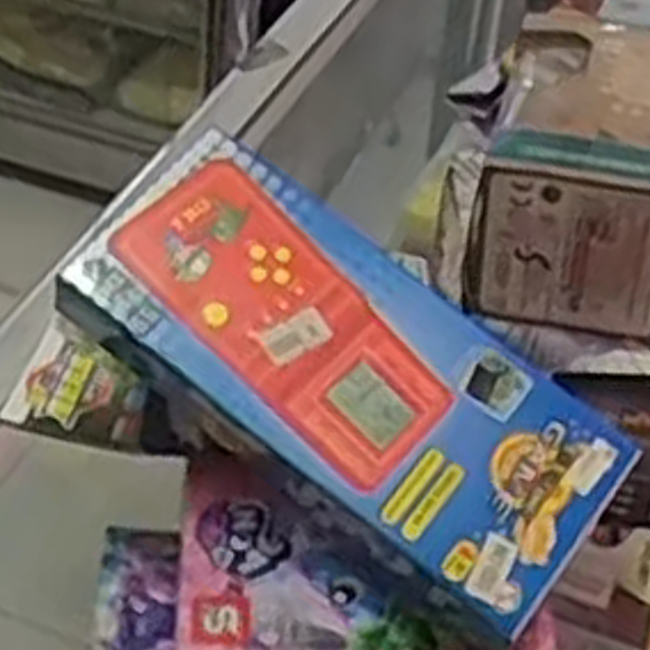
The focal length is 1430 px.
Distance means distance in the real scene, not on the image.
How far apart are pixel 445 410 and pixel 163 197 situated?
11.3cm

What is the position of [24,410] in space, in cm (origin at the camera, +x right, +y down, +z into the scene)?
(-10.3, 2.9, 49.3)

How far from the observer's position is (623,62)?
49.5cm

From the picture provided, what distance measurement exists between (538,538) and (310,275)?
4.24 inches

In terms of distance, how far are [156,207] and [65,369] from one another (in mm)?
87

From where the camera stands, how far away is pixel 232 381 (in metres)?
0.43

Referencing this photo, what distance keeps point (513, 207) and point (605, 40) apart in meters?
0.09

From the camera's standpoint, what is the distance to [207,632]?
0.43 metres

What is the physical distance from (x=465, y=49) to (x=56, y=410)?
0.77 m

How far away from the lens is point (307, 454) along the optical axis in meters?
0.43

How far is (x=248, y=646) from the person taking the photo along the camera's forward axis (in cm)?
43.2

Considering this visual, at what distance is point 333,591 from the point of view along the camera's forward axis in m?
0.45

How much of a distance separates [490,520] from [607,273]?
0.317 ft

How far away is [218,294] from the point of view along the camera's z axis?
443 mm

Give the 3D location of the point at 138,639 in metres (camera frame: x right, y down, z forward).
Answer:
(-0.061, 0.103, 0.478)

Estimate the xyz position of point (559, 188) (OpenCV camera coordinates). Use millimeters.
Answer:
(75, -43, 452)

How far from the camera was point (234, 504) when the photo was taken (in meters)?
0.47

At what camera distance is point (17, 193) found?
86.97 inches
